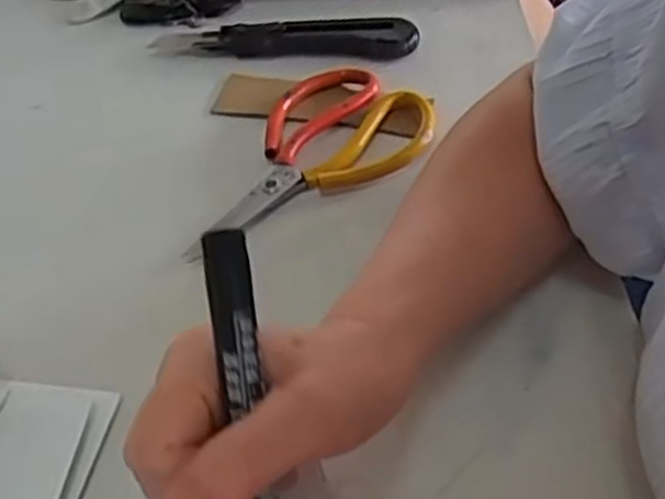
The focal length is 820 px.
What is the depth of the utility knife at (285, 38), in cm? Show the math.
Edges: (158, 38), (419, 38)
True size across the view ≈ 18.5 cm
Size in pixels = 419 - 158 = 261 px
Depth = focal length * true size / size in pixels = 820 * 18.5 / 261 = 58.1 cm
